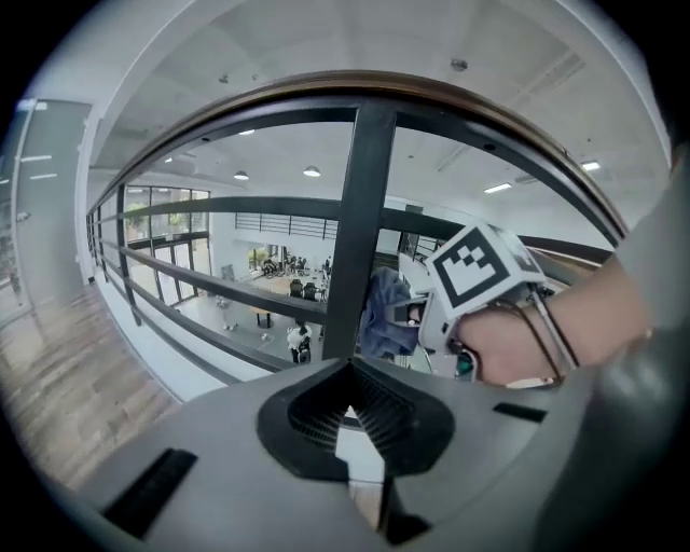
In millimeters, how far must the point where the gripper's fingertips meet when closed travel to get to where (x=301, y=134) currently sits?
5948

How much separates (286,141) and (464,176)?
20.563ft

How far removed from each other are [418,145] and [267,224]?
6.54m

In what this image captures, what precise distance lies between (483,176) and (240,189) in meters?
9.99

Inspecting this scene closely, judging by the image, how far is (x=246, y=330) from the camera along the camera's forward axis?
4607mm

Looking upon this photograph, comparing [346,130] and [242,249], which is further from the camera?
[242,249]

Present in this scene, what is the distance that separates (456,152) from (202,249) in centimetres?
984.7

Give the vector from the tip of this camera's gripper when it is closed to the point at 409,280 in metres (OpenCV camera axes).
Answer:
(1.595, 0.041, 3.993)

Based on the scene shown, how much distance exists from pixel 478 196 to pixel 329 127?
18.701ft

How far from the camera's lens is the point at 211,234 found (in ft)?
18.93

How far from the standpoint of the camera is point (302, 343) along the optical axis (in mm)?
3191

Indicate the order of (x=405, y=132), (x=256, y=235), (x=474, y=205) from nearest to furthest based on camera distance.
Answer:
(x=405, y=132) → (x=474, y=205) → (x=256, y=235)

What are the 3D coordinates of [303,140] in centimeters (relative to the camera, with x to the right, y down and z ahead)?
(-142.9, -441.5, 424.4)

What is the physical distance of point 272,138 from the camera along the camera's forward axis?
3.90 meters

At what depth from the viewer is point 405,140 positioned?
147.95 inches

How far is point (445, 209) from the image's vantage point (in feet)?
17.43

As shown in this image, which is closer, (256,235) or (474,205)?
(474,205)

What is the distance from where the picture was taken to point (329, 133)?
12.777 feet

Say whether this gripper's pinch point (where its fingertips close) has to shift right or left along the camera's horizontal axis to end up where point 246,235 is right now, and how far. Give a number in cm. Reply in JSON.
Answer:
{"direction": "left", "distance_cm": 480.4}

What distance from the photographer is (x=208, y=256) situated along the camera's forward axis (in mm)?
6043

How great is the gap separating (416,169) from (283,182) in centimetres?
532.7

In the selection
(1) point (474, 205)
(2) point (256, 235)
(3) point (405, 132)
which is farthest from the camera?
(2) point (256, 235)

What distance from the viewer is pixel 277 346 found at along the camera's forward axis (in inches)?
169.01

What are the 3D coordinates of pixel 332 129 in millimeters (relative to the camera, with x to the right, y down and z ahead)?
(-437, -4239, 3716)

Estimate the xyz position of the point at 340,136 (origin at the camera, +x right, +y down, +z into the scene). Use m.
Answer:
(-0.235, -4.314, 4.054)
